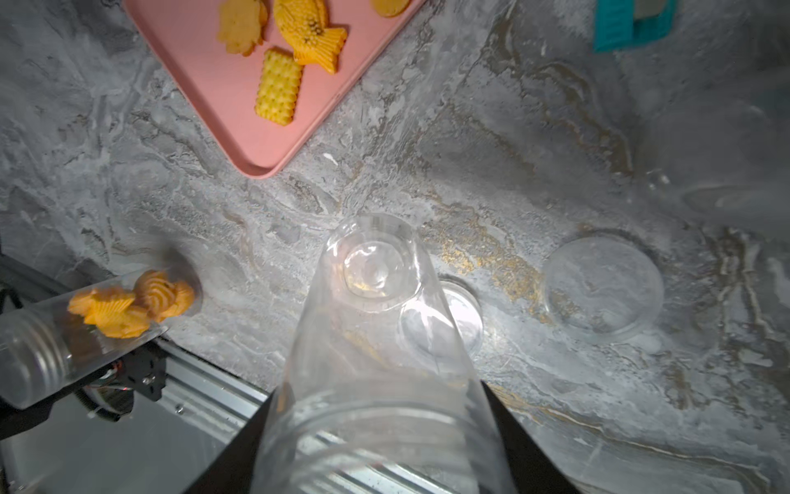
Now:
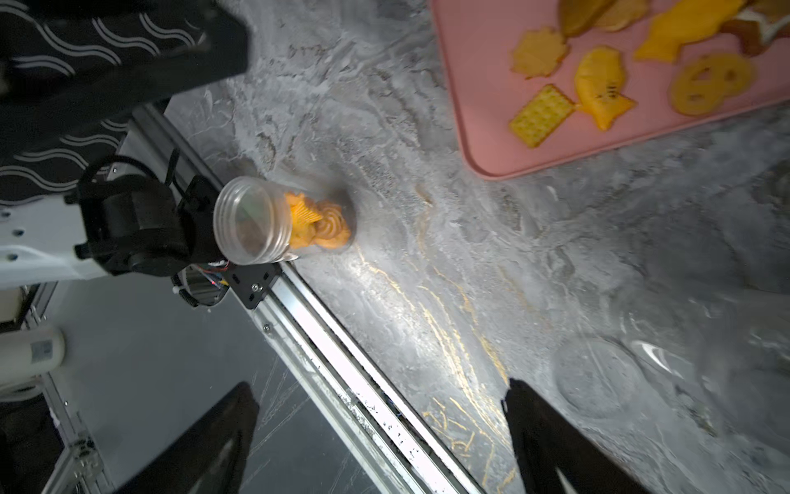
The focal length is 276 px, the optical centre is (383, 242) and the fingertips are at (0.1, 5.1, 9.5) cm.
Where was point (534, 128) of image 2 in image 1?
[276, 103]
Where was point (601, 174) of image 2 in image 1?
[360, 118]
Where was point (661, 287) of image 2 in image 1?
[456, 205]
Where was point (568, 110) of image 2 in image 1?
[294, 68]
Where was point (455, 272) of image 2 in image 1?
[293, 279]
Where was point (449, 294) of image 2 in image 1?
[298, 303]
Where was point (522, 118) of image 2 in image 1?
[262, 99]
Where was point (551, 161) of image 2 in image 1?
[307, 128]
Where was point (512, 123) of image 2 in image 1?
[257, 109]
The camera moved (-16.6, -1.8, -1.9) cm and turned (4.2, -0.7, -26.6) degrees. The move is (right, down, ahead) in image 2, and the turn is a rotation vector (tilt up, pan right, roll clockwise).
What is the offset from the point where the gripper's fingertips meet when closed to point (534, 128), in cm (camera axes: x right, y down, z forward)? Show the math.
In image 1: (276, 103)
Lens distortion: small
Corrected for the turn = (276, 103) rotated by (-4.2, 0.7, 26.6) degrees = (350, 97)
Shift in x = 350 − 534 = -184 px
Pixels from centre = 350 − 383 = -33 px
Depth = (focal length × move right − pixels from centre × move ahead) ÷ shift = (276 × (-16.6) − (-33) × (-1.9)) ÷ (-184) = (-4581.6 − 62.7) ÷ (-184) = -4644.3 ÷ (-184) = 25.2 cm
Right of the camera ≈ 13.9 cm
Down from the camera ≈ -9.7 cm
From the fingertips = (right, down, depth) − fingertips = (13.9, -9.7, 25.2) − (0.1, 5.1, 9.5) = (13.8, -14.8, 15.7) cm
Would closing now pinch that exact spot? no
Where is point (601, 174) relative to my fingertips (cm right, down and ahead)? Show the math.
In image 1: (360, 118)
Lens distortion: small
Corrected for the turn = (360, 118) rotated by (-4.2, 0.7, 26.6) degrees = (416, 144)
Shift in x = 416 − 601 = -185 px
Pixels from centre = 416 − 383 = 33 px
Depth = (focal length × move right − pixels from centre × move ahead) ÷ shift = (276 × (-16.6) − 33 × (-1.9)) ÷ (-185) = (-4581.6 − (-62.7)) ÷ (-185) = -4518.9 ÷ (-185) = 24.4 cm
Right of the camera ≈ 19.3 cm
Down from the camera ≈ -5.5 cm
From the fingertips = (right, down, depth) − fingertips = (19.3, -5.5, 24.4) − (0.1, 5.1, 9.5) = (19.2, -10.6, 14.9) cm
Would closing now pinch that exact spot? no
